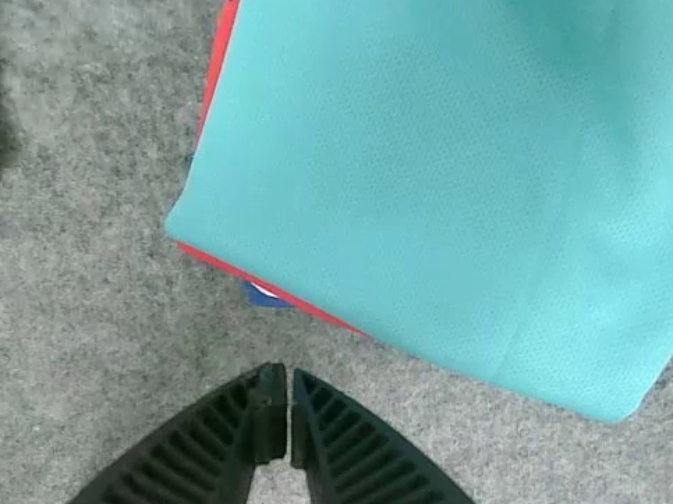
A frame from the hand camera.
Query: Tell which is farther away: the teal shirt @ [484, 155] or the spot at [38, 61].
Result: spot at [38, 61]
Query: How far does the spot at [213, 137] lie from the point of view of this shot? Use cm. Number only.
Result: 17.4
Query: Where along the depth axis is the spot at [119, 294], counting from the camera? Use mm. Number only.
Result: 243
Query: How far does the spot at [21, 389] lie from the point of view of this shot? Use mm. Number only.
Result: 247
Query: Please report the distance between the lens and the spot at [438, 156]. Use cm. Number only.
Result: 16.7
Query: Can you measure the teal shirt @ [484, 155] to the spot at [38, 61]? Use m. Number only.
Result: 0.158
